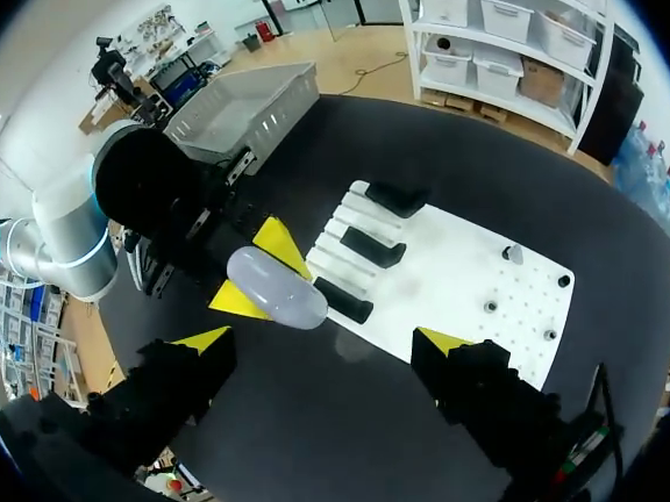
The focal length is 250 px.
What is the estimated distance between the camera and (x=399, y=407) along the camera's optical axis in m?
0.193

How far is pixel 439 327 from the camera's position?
208 mm

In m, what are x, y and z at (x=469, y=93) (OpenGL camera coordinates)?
(0.834, 0.967, -1.120)

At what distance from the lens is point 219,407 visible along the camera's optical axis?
0.235 m

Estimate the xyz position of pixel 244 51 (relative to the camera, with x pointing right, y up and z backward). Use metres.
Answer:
(-1.483, 3.284, -2.853)

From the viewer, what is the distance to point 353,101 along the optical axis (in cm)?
37.7

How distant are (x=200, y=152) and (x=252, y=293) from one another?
0.378m

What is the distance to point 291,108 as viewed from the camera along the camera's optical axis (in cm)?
36.3

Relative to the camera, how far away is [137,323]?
0.321 m

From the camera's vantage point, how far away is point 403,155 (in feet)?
0.987

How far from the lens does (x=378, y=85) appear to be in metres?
1.544

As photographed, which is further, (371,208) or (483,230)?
(371,208)

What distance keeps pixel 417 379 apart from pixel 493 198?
21.7 centimetres

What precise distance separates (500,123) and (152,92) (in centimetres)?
349.4

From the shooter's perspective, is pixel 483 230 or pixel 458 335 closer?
pixel 458 335

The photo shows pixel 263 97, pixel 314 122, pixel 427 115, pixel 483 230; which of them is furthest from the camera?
pixel 263 97

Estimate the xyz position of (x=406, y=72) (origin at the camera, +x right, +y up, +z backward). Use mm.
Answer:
(582, 1437, -1540)

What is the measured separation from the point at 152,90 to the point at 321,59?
2.123 m

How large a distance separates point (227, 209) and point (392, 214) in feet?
0.573

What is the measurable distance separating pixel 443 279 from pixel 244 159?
207 millimetres

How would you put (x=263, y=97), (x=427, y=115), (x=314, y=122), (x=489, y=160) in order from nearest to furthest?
1. (x=489, y=160)
2. (x=427, y=115)
3. (x=314, y=122)
4. (x=263, y=97)

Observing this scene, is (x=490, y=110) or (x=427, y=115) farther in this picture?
(x=490, y=110)

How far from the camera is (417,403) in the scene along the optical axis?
7.46 inches
